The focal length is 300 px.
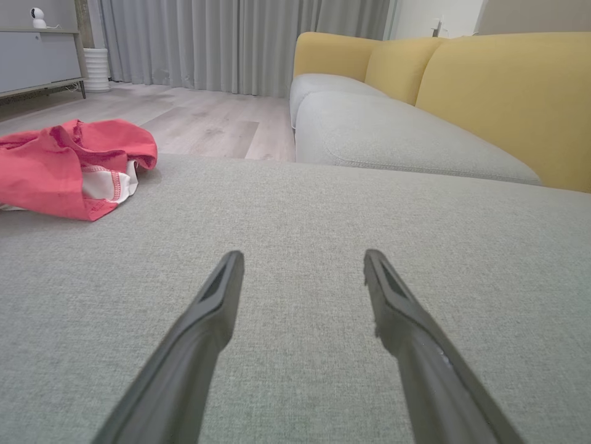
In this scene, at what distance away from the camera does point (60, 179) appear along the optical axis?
273mm

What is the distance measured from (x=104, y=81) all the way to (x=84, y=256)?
3315 mm

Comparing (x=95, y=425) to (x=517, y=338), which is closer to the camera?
(x=95, y=425)

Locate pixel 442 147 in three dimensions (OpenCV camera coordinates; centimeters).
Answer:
(35.8, -18.0, 72.5)

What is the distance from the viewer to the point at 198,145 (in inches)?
67.24

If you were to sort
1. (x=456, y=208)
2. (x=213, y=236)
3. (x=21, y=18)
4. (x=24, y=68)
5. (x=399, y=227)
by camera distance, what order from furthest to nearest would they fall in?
(x=21, y=18) → (x=24, y=68) → (x=456, y=208) → (x=399, y=227) → (x=213, y=236)

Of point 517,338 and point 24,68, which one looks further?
point 24,68

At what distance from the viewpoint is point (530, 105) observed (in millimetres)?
817

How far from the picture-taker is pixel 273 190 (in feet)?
1.147

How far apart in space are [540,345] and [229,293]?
0.224 meters

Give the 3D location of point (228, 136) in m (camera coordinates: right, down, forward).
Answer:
(-0.423, -0.544, 1.950)

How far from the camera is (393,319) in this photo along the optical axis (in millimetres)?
76

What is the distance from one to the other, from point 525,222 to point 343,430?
322mm

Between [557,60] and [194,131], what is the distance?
181.3cm

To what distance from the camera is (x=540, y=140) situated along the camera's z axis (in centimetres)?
77.0

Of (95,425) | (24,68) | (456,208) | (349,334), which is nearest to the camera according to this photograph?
(95,425)

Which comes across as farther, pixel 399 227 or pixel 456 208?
pixel 456 208

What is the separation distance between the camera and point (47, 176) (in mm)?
271

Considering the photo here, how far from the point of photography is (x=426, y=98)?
1.485 m

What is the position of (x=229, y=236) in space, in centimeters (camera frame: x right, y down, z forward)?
(-5.7, 1.3, 26.3)

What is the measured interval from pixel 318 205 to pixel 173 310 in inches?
7.22

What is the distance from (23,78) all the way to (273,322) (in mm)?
2578

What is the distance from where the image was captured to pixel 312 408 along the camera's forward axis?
0.153m
